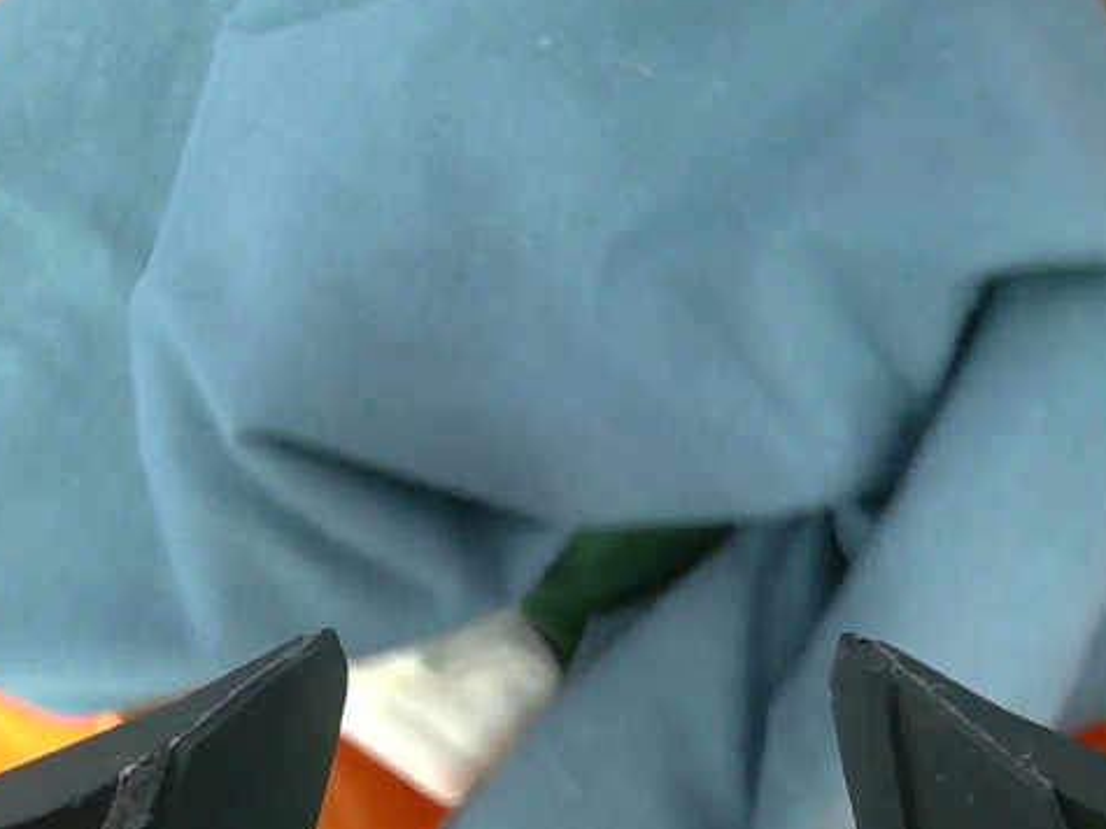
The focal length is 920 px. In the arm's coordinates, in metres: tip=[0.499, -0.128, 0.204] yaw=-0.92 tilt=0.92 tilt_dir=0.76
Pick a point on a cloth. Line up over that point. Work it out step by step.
Cloth: pixel (282, 303)
Spot straight below the gripper: (618, 641)
Offset right in the image ≈ -0.051 m
Offset up in the image ≈ 0.057 m
Image right, in the arm's axes = (cos(yaw), sin(yaw)) = (cos(-0.92), sin(-0.92)) = (0.606, -0.796)
Image up, in the arm's axes = (-sin(yaw), cos(yaw)) = (0.796, 0.606)
Move = offset right × image right + offset up × image up = -0.051 × (0.606, -0.796) + 0.057 × (0.796, 0.606) = (0.014, 0.075) m
Target = tip + move = (0.499, -0.128) + (0.014, 0.075) = (0.513, -0.053) m
Distance to move = √(0.014² + 0.075²) = 0.076 m
Already lined up (within 0.02 m)? 0.076 ≥ 0.02, so no
